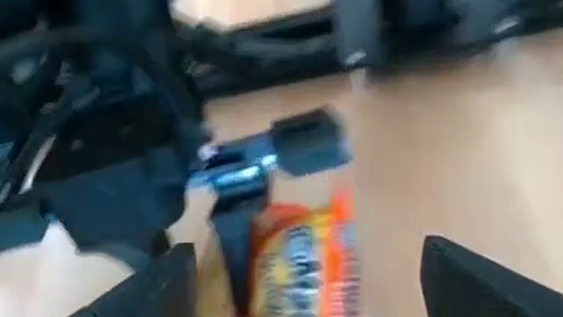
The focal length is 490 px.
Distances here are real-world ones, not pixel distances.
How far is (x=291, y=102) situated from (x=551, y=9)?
20.0 cm

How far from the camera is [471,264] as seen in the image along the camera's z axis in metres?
0.094

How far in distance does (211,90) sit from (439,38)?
0.606ft

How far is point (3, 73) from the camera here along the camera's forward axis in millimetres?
190

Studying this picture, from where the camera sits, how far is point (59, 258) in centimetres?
35.2

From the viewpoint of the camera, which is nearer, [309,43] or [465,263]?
[465,263]

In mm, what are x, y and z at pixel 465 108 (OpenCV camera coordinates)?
(127, -34, 354)

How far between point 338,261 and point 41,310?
0.212 m

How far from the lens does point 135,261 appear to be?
25.2cm

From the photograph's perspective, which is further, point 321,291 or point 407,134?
point 407,134

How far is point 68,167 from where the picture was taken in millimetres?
196

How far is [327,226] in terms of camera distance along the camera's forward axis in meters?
0.263

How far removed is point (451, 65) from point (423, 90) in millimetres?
32

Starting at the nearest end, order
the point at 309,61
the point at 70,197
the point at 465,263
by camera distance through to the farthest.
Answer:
1. the point at 465,263
2. the point at 70,197
3. the point at 309,61

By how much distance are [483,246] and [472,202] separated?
3.1cm

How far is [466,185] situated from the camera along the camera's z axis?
310mm

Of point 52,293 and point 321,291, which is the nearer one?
point 321,291

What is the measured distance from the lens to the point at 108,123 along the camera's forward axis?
8.23 inches

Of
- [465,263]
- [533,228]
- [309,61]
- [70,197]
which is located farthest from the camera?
[309,61]

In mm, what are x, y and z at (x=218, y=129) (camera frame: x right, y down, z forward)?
(-51, -23, 402)

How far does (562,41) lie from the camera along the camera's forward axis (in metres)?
0.373

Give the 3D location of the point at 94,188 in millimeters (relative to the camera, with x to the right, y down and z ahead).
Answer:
(-75, 12, 195)

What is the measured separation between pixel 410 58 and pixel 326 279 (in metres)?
0.203
